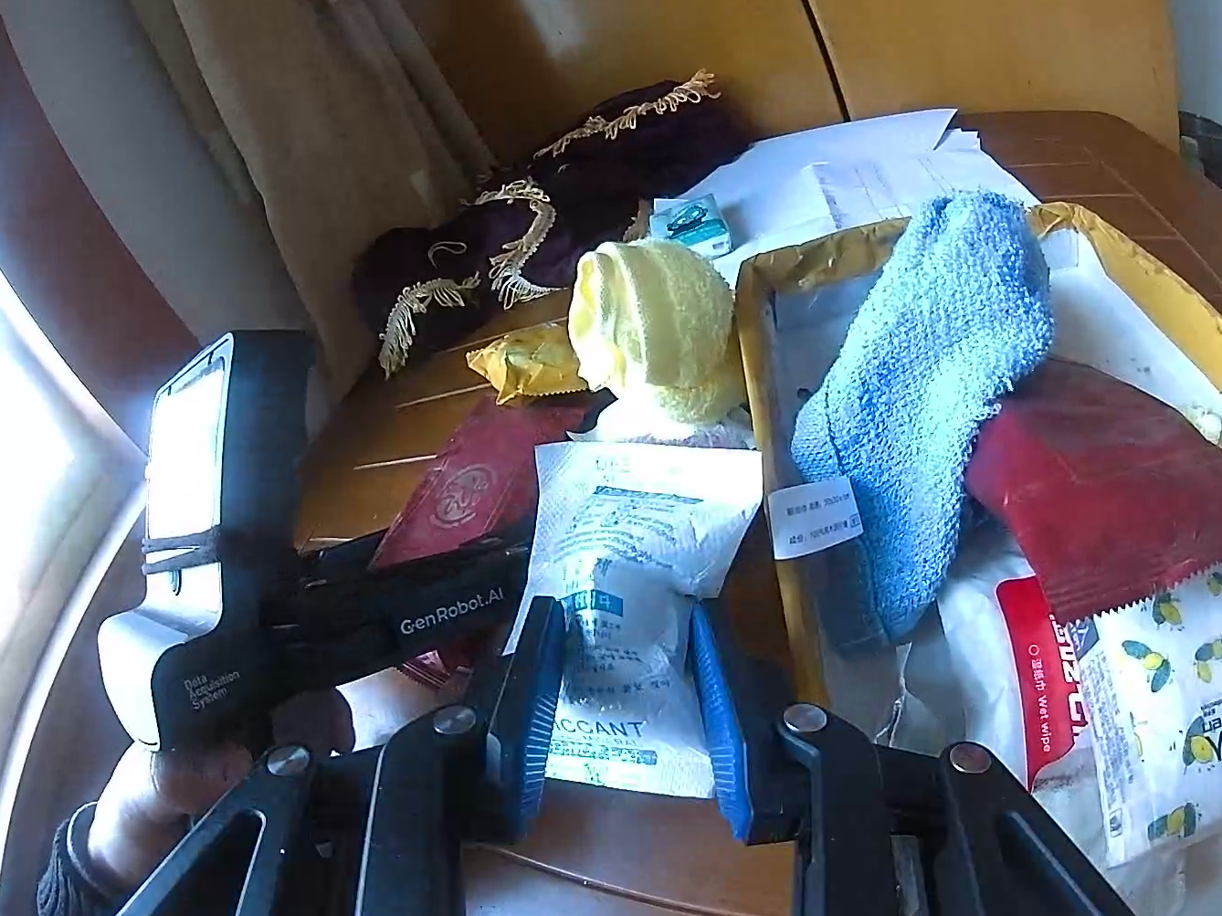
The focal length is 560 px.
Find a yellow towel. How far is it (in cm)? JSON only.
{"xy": [651, 315], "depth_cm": 18.4}
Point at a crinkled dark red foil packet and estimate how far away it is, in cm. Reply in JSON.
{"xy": [1098, 533], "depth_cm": 7.4}
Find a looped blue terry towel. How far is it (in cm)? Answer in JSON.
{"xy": [955, 319], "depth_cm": 12.1}
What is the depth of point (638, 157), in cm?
46.1
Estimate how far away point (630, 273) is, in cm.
18.3
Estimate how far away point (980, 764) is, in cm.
6.2
